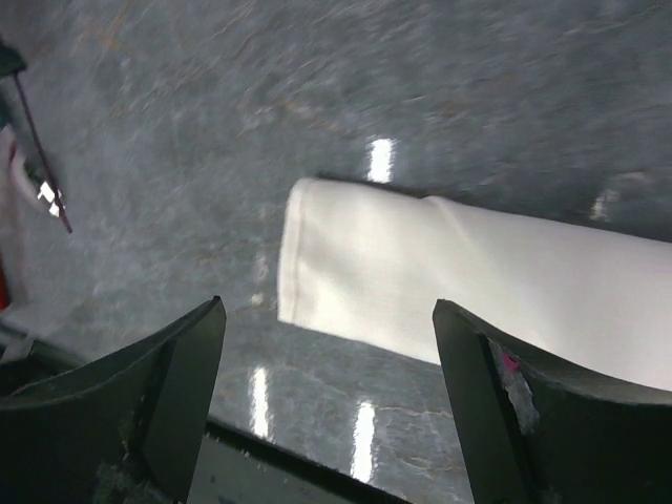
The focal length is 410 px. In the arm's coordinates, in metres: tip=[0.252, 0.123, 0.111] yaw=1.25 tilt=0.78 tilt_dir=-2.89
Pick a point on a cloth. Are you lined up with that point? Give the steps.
Cloth: pixel (370, 256)
Spot straight below the gripper: (402, 261)
Offset right in the picture ≈ -0.017 m
Offset up in the picture ≈ 0.001 m
Picture right, in the arm's axes = (cos(yaw), sin(yaw)) = (cos(1.25), sin(1.25)) = (0.315, 0.949)
Picture up, in the arm's axes = (-sin(yaw), cos(yaw)) = (-0.949, 0.315)
Move = offset right × picture right + offset up × picture up = -0.017 × (0.315, 0.949) + 0.001 × (-0.949, 0.315) = (-0.006, -0.016) m
Goal = tip + move = (0.252, 0.123) + (-0.006, -0.016) = (0.246, 0.107) m
Length of the move = √((-0.006)² + (-0.016)²) = 0.017 m
Lined up (within 0.02 m)? 0.017 < 0.02, so yes
